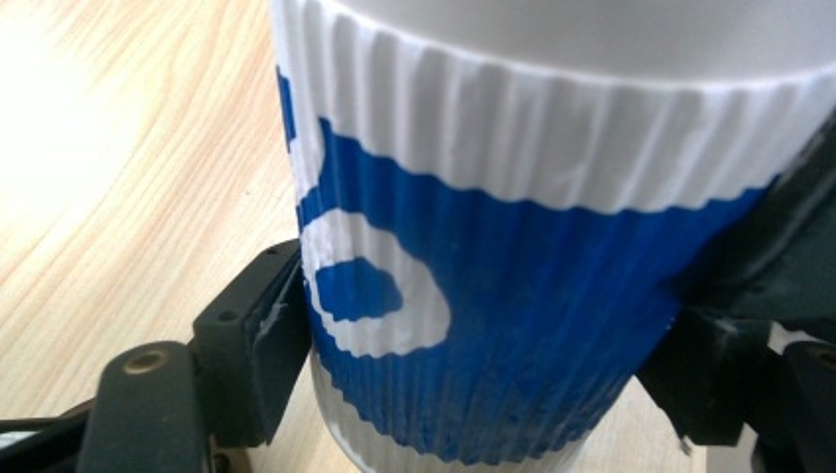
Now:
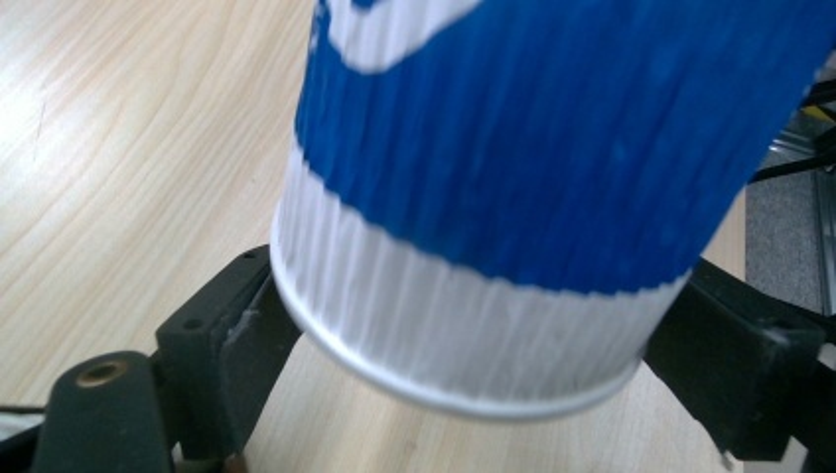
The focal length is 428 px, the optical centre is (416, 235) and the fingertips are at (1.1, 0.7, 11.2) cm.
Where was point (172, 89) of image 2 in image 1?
[166, 102]
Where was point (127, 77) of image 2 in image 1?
[123, 91]
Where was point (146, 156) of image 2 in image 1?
[144, 171]
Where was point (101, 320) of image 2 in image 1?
[109, 332]
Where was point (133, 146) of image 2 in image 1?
[131, 161]
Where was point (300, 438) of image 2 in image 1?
[299, 437]
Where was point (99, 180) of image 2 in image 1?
[100, 197]
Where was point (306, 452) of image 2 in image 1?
[305, 450]
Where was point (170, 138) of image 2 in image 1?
[166, 152]
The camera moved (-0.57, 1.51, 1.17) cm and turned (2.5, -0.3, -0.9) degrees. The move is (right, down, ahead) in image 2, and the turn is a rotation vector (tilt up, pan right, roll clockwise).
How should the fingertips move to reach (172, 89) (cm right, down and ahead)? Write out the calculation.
Same point in image 1: (166, 102)
Lens distortion: small
Without the rotation = (166, 102) rotated by (-2.5, 0.3, 0.9) degrees = (174, 119)
Parallax in y = 119 - 89 = 30 px
Pixels from centre = 119 - 235 = -116 px
Depth = (focal length · move down - pixels from centre · move ahead) / parallax = (428 · 1.51 - (-116) · 1.17) / 30 = (646.28 - (-135.72)) / 30 = 782 / 30 = 26.1 cm
Right of the camera ≈ -15.0 cm
Down from the camera ≈ -9.0 cm
Offset = (right, down, depth) - fingertips = (-15.0, -9.0, 26.1) - (1.1, 0.7, 11.2) = (-16.1, -9.7, 14.9) cm
Would the fingertips close on that exact spot? no
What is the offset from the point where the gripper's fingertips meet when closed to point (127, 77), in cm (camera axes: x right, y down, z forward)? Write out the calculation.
Same point in image 1: (123, 91)
Lens distortion: small
Without the rotation = (123, 91) rotated by (-2.5, 0.3, 0.9) degrees = (132, 108)
Parallax in y = 108 - 77 = 31 px
Pixels from centre = 108 - 235 = -127 px
Depth = (focal length · move down - pixels from centre · move ahead) / parallax = (428 · 1.51 - (-127) · 1.17) / 31 = (646.28 - (-148.59)) / 31 = 794.87 / 31 = 25.6 cm
Right of the camera ≈ -17.5 cm
Down from the camera ≈ -9.6 cm
Offset = (right, down, depth) - fingertips = (-17.5, -9.6, 25.6) - (1.1, 0.7, 11.2) = (-18.6, -10.3, 14.4) cm
Would the fingertips close on that exact spot? no
